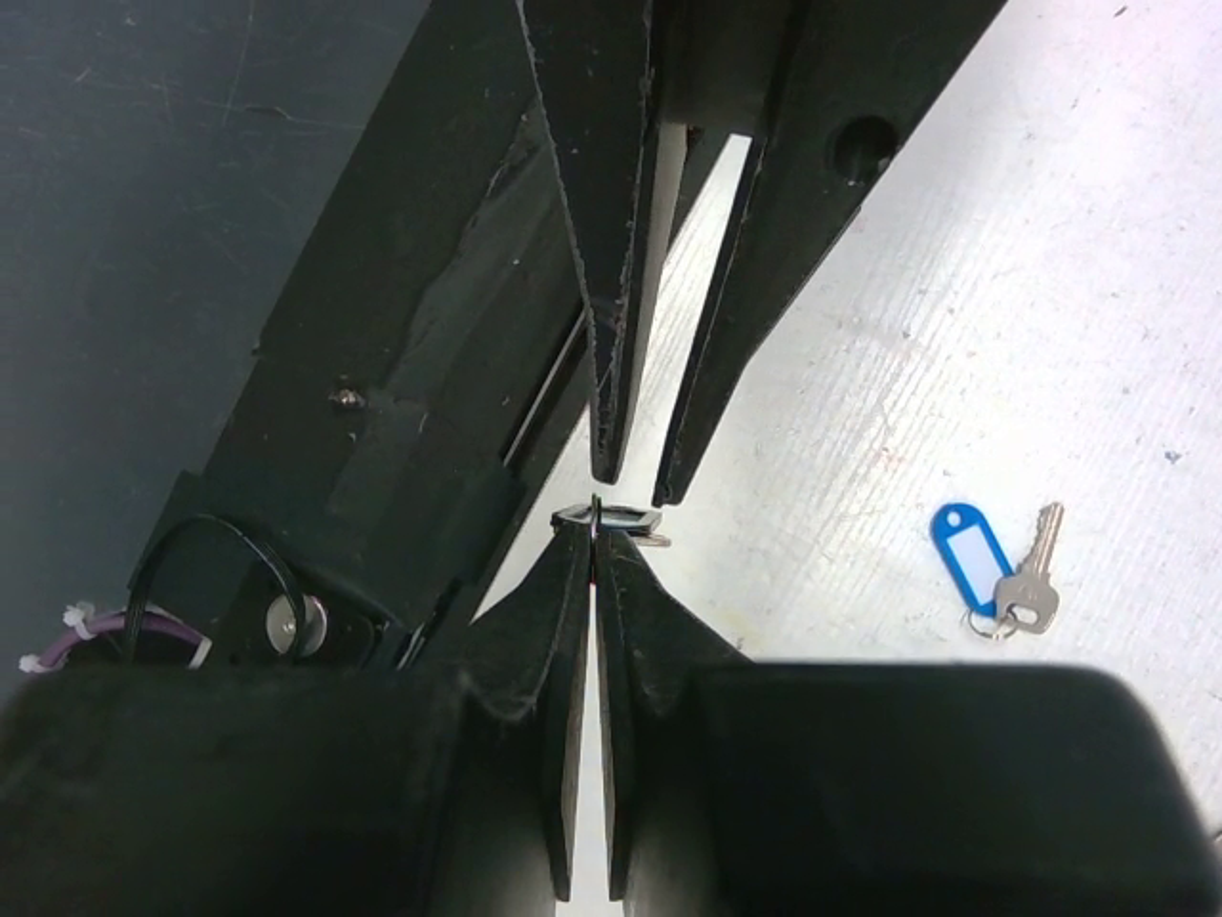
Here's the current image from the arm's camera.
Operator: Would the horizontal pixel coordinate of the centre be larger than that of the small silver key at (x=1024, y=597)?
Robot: no
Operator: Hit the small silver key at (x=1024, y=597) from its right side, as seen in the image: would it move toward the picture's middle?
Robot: yes
